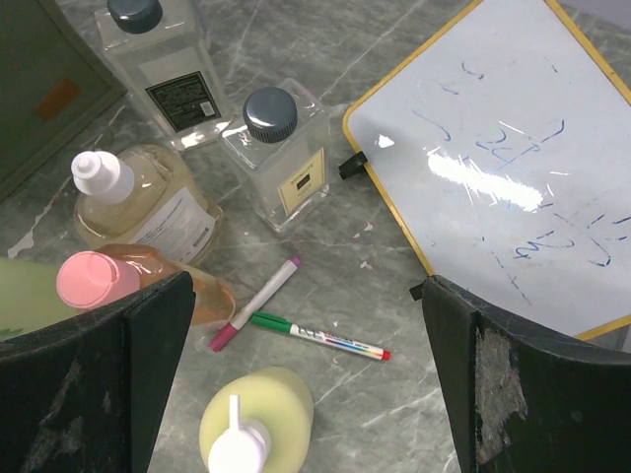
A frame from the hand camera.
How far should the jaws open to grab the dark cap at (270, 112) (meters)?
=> About 0.035 m across.
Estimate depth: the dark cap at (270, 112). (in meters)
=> Roughly 0.252 m from the viewpoint.
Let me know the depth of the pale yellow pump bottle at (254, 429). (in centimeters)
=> Looks like 22.9 cm.
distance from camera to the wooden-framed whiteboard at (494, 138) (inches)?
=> Somewhere near 13.6 in.
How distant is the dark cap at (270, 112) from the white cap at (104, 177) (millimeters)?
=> Roughly 111 mm.
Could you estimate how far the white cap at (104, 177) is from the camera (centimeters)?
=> About 23.5 cm from the camera.
